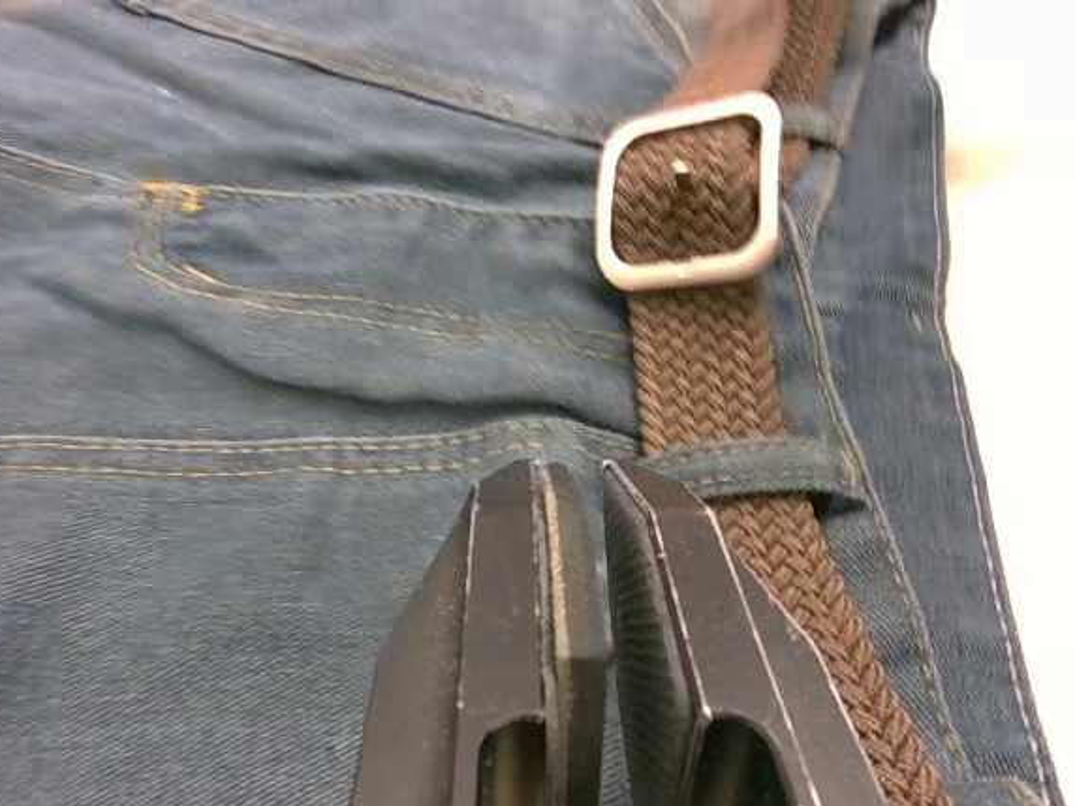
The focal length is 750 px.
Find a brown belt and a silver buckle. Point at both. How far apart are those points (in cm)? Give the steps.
Brown belt: pixel (690, 173), depth: about 17.3 cm
Silver buckle: pixel (745, 262), depth: about 16.8 cm
Offset in the image plane: about 2.4 cm
Depth offset = 17.3 - 16.8 = 0.5 cm
Distance = sqrt(offset in the image plane^2 + depth offset^2) = sqrt(2.4^2 + 0.5^2) = 2.5 cm
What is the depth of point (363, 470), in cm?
16.2
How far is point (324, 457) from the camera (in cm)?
16.3
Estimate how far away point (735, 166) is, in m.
0.172
